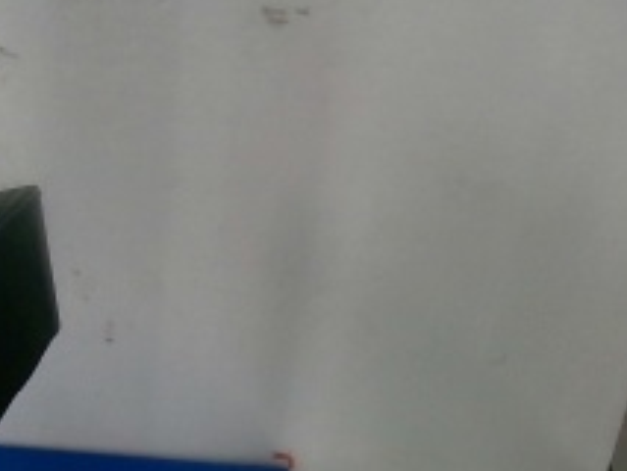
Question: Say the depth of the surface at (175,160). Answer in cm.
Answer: ~23.5cm

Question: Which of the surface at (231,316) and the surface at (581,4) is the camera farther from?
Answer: the surface at (231,316)

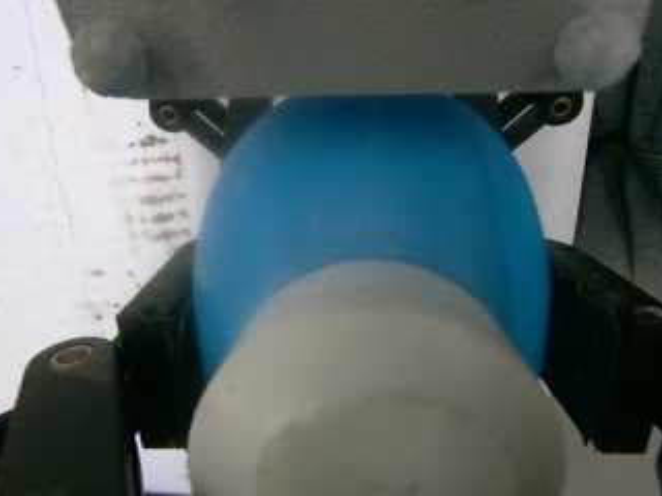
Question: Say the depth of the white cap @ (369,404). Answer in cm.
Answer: ~4.9cm

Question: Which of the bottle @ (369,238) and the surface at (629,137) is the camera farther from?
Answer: the surface at (629,137)

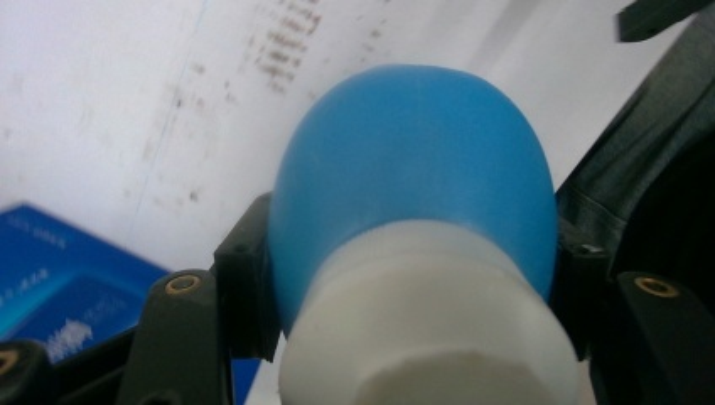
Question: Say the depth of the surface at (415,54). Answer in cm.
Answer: ~26.2cm

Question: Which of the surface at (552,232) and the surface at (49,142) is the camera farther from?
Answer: the surface at (49,142)

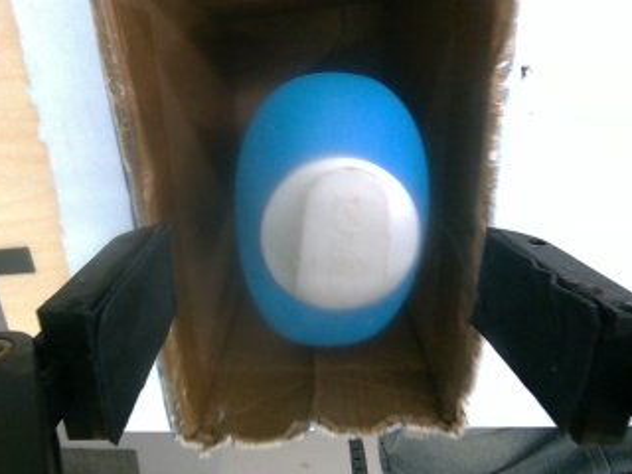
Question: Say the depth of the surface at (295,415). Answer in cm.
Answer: ~15.0cm

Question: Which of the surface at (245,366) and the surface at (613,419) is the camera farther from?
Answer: the surface at (245,366)

